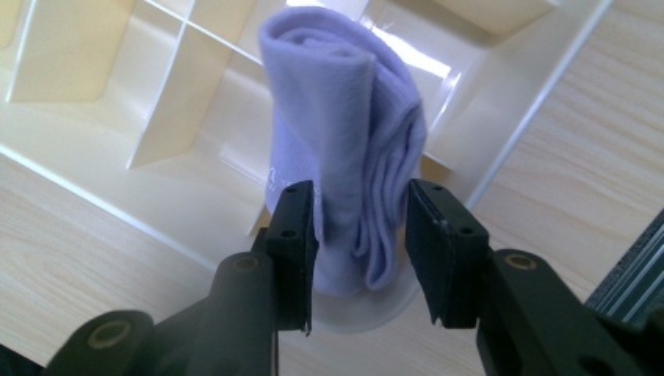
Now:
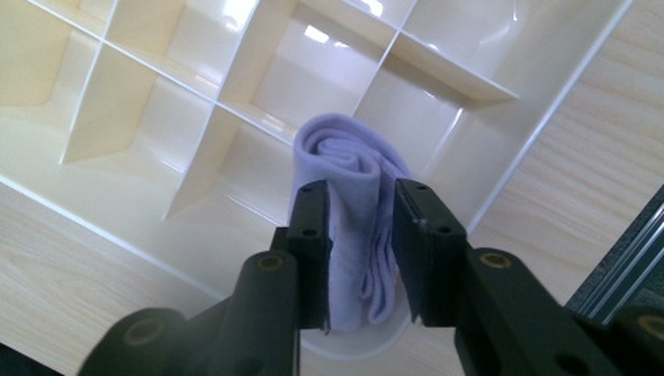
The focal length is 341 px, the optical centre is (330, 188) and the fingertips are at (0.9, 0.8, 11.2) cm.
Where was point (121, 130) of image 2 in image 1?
[88, 76]
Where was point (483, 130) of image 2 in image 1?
[501, 71]
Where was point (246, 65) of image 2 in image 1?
out of view
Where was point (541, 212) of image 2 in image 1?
[572, 170]
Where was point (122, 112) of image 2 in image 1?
[88, 51]
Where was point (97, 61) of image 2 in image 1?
out of view
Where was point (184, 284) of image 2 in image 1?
[164, 246]
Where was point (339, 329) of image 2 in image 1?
[328, 294]
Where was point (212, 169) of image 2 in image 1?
[191, 120]
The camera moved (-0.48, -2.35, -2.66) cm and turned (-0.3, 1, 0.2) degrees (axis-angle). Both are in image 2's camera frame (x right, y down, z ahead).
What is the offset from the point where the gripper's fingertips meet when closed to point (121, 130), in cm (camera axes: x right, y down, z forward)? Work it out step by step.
Match in image 1: (88, 76)
Lens distortion: small
With the camera's turn undone = (88, 76) rotated by (0.3, -1, -0.2) degrees = (78, 73)
Shift in y = 73 - 130 = -57 px
Pixels from centre = 73 - 188 = -115 px
Depth = (focal length × move down - pixels from centre × move ahead) / shift = (341 × (-2.35) - (-115) × (-2.66)) / (-57) = (-801.35 - 305.9) / (-57) = -1107.25 / (-57) = 19.4 cm
Right of the camera ≈ -12.0 cm
Down from the camera ≈ -3.4 cm
From the fingertips = (right, down, depth) - fingertips = (-12.0, -3.4, 19.4) - (0.9, 0.8, 11.2) = (-12.9, -4.2, 8.2) cm
Would the fingertips close on that exact spot? no
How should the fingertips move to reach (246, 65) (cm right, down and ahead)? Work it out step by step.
Match in image 1: out of view, so can't triangulate
Estimated depth ≈ 16.2 cm
Right of the camera = (x - centre x) × depth / focal length = (246 - 330) × 16.2 / 341 = -4.0 cm
Down from the camera = (y - centre y) × depth / focal length = (65 - 188) × 16.2 / 341 = -5.8 cm
From the fingertips = (right, down, depth) - fingertips = (-4.0, -5.8, 16.2) - (0.9, 0.8, 11.2) = (-4.9, -6.6, 5.0) cm
Would the fingertips close on that exact spot? no
